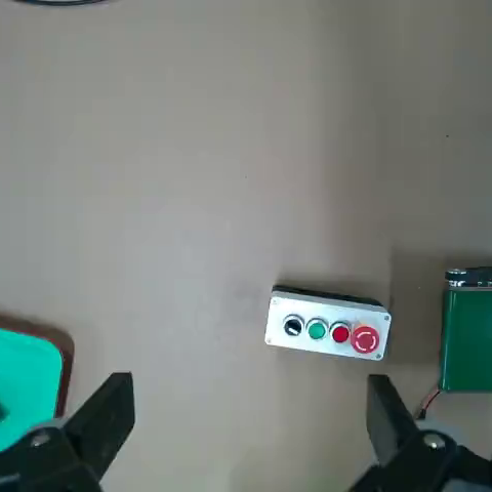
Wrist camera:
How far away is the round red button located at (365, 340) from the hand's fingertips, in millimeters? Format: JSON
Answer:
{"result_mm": 410}
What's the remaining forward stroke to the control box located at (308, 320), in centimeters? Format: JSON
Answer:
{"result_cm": 39.1}
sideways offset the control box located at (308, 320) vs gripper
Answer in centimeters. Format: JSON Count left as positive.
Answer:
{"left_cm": -4.8}
